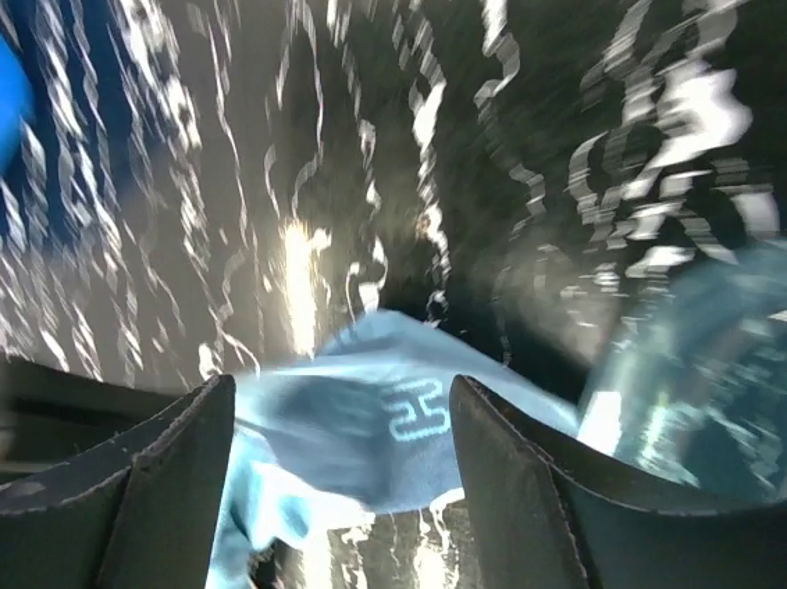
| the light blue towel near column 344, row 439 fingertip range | 7 inches |
